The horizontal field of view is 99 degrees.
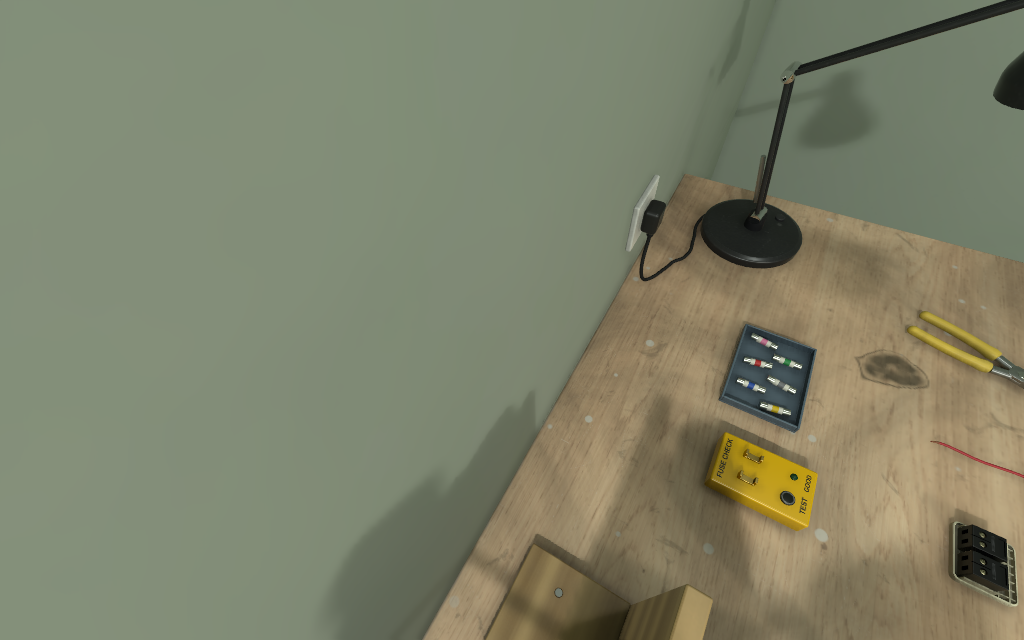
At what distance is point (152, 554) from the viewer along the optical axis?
13.8 cm

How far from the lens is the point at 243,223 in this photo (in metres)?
0.122

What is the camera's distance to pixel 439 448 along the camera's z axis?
315mm

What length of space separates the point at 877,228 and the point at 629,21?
2.457ft

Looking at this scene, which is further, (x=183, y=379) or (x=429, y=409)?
(x=429, y=409)

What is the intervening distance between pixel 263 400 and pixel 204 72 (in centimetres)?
10.2

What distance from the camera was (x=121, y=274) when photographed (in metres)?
0.101

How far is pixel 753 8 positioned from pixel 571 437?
0.947 metres

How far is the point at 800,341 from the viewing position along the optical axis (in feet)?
2.176

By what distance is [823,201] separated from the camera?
5.217 feet

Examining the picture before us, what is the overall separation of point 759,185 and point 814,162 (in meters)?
1.060

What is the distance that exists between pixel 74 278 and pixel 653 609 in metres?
0.409

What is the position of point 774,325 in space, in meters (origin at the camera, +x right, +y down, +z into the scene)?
(0.412, 0.009, 0.683)

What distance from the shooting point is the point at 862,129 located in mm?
1374

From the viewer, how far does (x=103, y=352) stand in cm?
10.4

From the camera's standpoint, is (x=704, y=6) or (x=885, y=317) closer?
(x=704, y=6)

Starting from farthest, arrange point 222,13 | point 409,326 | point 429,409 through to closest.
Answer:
1. point 429,409
2. point 409,326
3. point 222,13

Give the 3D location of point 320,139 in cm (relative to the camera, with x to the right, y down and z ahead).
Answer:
(-5.9, -5.5, 13.4)

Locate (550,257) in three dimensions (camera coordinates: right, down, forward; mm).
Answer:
(33, -53, 369)

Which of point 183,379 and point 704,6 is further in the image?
point 704,6

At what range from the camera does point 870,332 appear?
665mm

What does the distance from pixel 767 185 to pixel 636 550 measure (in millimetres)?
609

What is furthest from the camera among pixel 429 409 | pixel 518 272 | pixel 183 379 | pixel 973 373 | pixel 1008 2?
pixel 973 373
